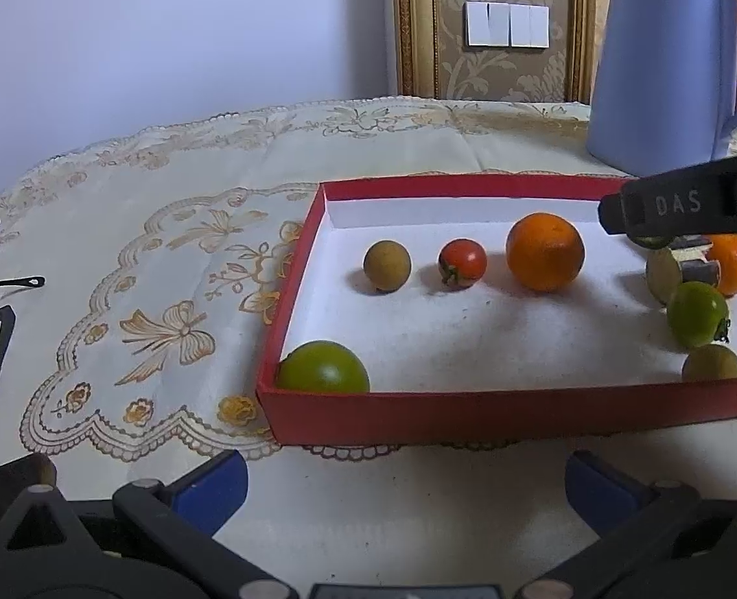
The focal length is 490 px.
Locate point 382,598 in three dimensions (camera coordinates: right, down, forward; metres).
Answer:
(0.001, 0.041, 0.058)

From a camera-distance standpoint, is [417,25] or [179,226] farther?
[417,25]

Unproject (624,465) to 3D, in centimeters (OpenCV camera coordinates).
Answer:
(10.0, 6.4, 16.2)

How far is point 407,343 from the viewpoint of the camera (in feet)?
0.759

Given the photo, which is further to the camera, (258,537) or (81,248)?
(81,248)

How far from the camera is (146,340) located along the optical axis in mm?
252

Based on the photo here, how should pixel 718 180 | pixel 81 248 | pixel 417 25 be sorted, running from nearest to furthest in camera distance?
pixel 718 180 → pixel 81 248 → pixel 417 25

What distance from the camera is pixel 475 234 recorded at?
307mm

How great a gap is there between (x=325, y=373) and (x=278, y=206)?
0.740ft

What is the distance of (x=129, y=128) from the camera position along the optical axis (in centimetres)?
87.0

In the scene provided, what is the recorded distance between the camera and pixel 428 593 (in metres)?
0.059

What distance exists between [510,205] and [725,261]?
0.483 ft

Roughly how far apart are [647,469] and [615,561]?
124 mm

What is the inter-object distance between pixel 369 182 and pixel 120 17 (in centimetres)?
81.4

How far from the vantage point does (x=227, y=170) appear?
457 millimetres

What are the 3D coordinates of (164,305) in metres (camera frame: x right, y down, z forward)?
(-0.125, 0.002, 0.277)

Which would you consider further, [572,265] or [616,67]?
[616,67]

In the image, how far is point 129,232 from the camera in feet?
1.222

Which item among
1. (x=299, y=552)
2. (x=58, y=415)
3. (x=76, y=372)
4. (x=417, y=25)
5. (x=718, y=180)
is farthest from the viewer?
(x=417, y=25)

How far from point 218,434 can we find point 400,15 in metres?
0.808

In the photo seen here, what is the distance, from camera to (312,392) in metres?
0.168

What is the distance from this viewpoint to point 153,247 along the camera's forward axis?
0.342 meters

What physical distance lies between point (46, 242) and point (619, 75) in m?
0.560
